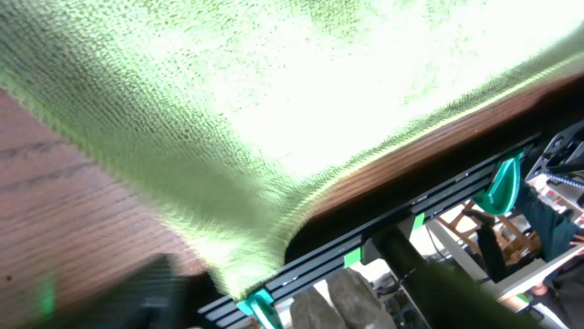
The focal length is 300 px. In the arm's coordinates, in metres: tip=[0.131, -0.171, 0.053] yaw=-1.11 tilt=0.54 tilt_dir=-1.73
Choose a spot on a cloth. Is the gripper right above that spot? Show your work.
Cloth: at (232, 100)
Going straight down, the gripper lands at: (228, 147)
Offset right in the picture ~ 0.004 m
Offset up in the picture ~ 0.025 m
Picture right, in the arm's axes = (cos(yaw), sin(yaw)) = (cos(-1.11), sin(-1.11)) = (0.445, -0.896)
Picture up, in the arm's axes = (-sin(yaw), cos(yaw)) = (0.896, 0.445)
Move = offset right * picture right + offset up * picture up = 0.004 * (0.445, -0.896) + 0.025 * (0.896, 0.445) = (0.024, 0.008) m
New position = tip + move = (0.131, -0.171) + (0.024, 0.008) = (0.155, -0.163) m
Length of the move = sqrt(0.024**2 + 0.008**2) = 0.025 m
Lined up (within 0.02 m)? 0.025 >= 0.02, so no
